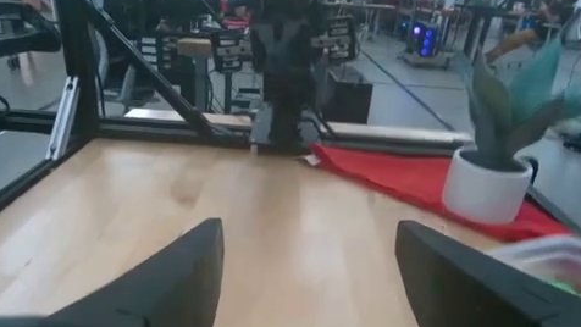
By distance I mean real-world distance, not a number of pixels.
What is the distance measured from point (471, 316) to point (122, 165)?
62.3 cm

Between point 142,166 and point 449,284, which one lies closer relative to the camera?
point 449,284

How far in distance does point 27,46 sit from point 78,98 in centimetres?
18.2

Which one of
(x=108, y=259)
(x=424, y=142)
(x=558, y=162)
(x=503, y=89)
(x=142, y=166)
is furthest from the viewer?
(x=558, y=162)

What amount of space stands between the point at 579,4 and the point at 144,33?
405.5 cm

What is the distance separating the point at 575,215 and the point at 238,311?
2654mm

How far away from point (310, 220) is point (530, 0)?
466.4cm

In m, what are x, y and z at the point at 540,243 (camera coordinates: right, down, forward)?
(0.247, 0.080, 0.403)

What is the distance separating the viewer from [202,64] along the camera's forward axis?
1954 millimetres

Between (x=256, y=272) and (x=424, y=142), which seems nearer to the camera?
(x=256, y=272)

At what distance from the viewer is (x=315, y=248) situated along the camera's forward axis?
461 millimetres

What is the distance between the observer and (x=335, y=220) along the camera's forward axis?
0.52 metres

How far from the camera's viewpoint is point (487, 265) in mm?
79

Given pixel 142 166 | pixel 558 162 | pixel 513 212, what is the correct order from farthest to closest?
pixel 558 162 > pixel 142 166 > pixel 513 212

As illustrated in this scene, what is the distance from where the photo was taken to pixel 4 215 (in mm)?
463

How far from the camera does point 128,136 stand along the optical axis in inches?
28.09

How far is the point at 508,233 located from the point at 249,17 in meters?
0.43

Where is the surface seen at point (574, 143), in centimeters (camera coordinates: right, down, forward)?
(233.5, -16.2, 339.5)

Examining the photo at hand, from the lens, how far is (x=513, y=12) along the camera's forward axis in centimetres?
422.6

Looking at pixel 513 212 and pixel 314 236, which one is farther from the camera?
pixel 513 212

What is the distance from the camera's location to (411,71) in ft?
15.46

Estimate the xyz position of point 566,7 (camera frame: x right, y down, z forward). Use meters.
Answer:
(2.652, -1.493, 4.005)

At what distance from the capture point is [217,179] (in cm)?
60.0
